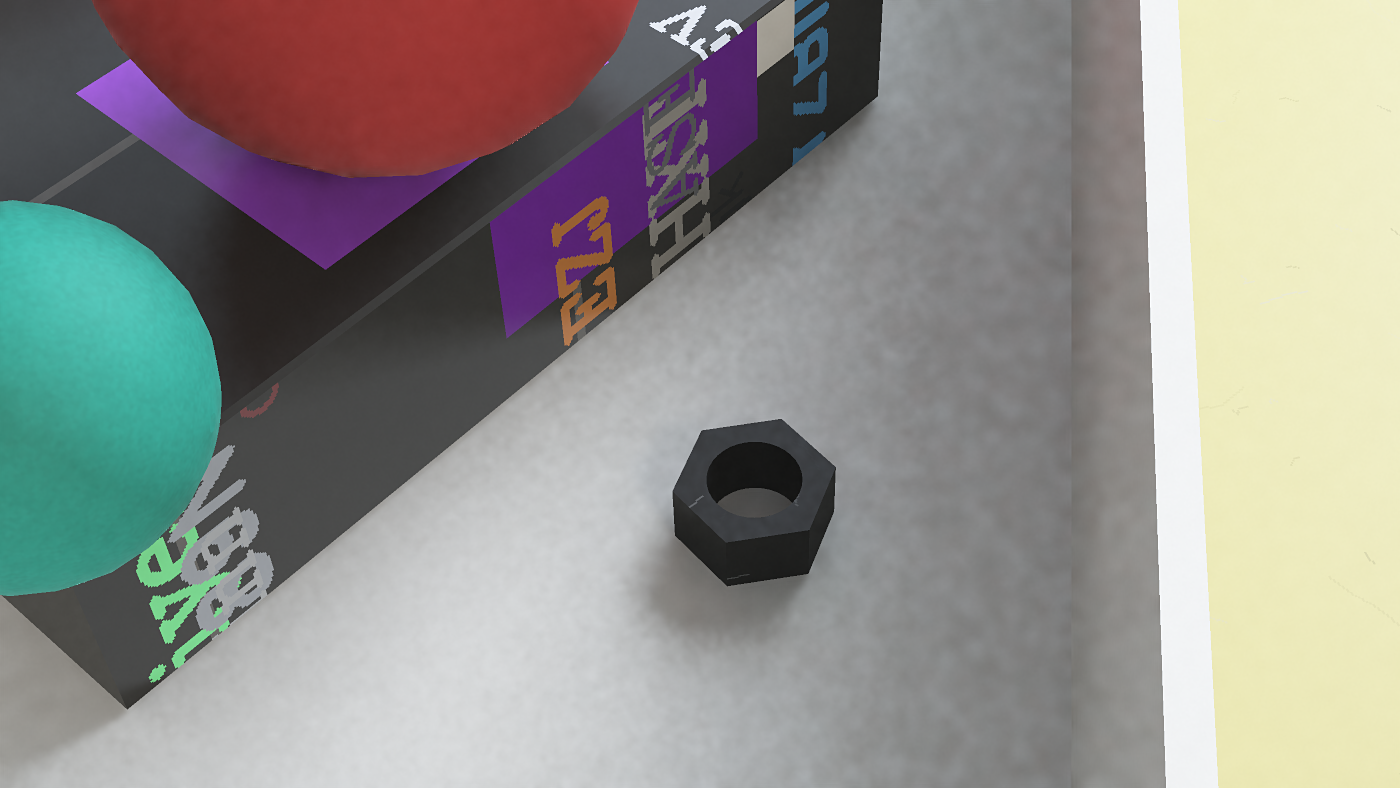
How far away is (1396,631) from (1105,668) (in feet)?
0.216

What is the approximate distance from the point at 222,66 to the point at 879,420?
4.25 inches

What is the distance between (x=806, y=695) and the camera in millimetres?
264

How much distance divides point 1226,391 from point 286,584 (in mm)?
137

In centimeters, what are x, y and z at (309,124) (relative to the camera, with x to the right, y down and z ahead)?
(-4.6, -3.1, 24.0)

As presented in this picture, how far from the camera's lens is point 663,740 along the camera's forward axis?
10.26 inches

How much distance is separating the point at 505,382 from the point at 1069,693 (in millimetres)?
91

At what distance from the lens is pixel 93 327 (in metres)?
0.208

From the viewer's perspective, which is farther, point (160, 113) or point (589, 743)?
point (160, 113)

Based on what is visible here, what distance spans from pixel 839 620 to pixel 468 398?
0.061 meters

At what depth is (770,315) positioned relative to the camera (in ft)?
1.008

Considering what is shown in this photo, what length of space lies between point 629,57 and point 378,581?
0.267 feet

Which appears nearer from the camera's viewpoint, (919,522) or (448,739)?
(448,739)

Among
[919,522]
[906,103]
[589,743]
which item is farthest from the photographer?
[906,103]

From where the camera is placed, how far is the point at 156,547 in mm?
252

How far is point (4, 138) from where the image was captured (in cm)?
28.3

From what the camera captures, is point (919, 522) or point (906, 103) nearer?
point (919, 522)

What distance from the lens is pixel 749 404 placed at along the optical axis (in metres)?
0.296

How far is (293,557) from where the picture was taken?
0.905ft

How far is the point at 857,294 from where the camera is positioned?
310 mm

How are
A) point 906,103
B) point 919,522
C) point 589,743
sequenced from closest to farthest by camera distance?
point 589,743, point 919,522, point 906,103

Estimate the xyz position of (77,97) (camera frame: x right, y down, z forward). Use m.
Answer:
(-0.087, -0.042, 0.288)

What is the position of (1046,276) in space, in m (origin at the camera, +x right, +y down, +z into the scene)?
(0.052, -0.018, 0.311)
